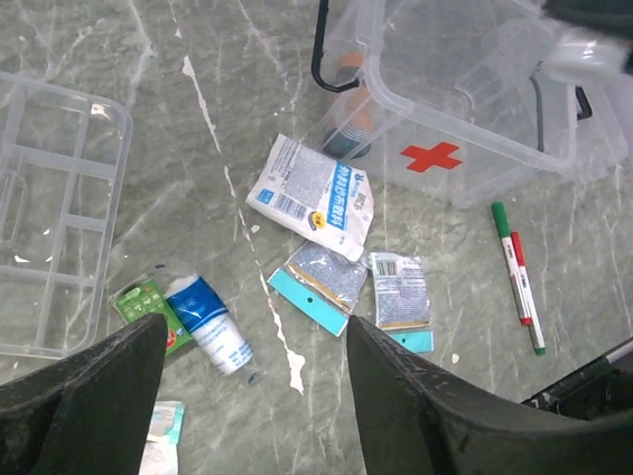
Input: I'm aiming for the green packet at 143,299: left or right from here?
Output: left
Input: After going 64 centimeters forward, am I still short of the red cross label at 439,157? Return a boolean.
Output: false
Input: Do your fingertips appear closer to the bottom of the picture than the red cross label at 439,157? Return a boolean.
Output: true
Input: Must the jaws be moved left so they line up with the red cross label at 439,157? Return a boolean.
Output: false
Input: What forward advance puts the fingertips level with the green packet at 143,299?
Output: approximately 114 millimeters
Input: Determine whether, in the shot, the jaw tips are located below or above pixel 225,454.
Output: above
